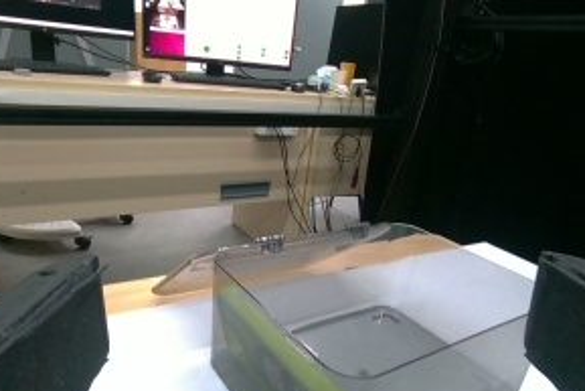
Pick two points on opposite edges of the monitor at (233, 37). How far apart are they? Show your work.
Actual span ≈ 59.4 cm
Edges: (142, 37), (292, 37)
Apparent span = 292 - 142 = 150 px
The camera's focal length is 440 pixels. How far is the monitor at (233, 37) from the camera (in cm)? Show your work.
Depth = focal length × actual span / apparent span = 440 × 59.4 / 150 = 174.2 cm
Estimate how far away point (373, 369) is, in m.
0.384
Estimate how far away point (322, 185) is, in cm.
182.3
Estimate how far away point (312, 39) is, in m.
3.309
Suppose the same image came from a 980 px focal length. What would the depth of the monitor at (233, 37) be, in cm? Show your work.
Depth = focal length × actual span / apparent span = 980 × 59.4 / 150 = 388.1 cm
